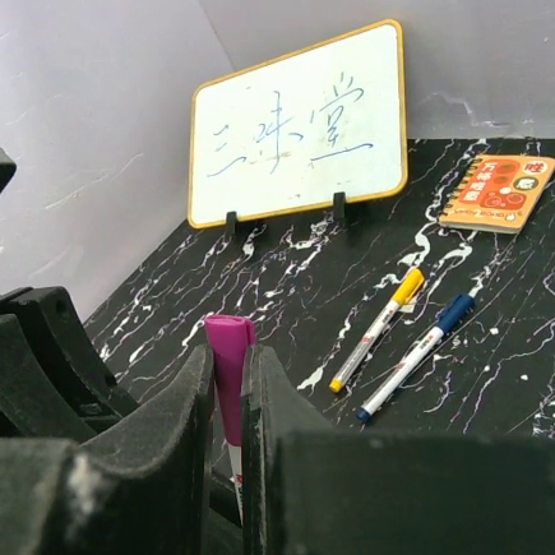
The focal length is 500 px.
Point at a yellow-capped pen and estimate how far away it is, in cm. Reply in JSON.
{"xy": [411, 282], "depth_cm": 46.0}
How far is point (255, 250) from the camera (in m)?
0.625
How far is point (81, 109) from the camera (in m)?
0.663
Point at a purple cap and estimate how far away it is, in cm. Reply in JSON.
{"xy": [230, 333], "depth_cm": 14.2}
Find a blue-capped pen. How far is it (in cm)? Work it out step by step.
Position in the image: (462, 304)
Edges: (357, 417), (471, 295)
Span in pixels = √((471 - 357)² + (417 - 295)²) = 167 px
Real span ≈ 14.1 cm
Distance from the camera = focal length · real span / span in pixels = 500 · 14.1 / 167 = 42.2 cm
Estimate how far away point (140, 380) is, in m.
0.552
